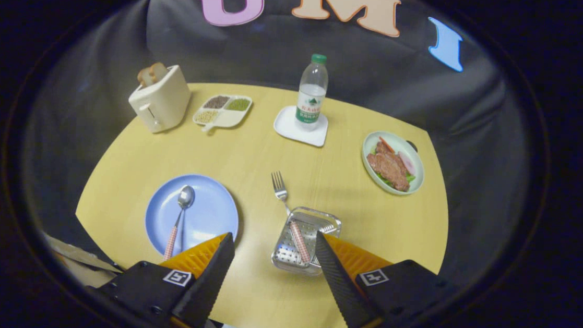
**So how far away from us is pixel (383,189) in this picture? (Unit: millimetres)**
370 millimetres.

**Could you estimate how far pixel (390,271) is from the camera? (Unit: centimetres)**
6.3 centimetres.

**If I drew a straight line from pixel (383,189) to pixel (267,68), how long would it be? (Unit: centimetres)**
60.7 centimetres.

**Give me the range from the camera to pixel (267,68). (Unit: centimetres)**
55.2 centimetres.

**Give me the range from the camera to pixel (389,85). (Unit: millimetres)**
472 millimetres.

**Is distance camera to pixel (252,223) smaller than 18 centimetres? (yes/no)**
No.

